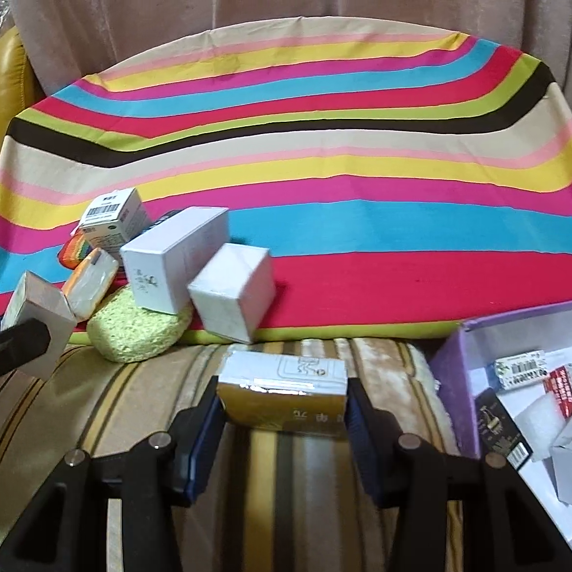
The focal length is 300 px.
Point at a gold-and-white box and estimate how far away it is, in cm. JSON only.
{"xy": [284, 392], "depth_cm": 9.7}
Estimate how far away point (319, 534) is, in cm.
8.5
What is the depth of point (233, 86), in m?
0.459
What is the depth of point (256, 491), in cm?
10.0
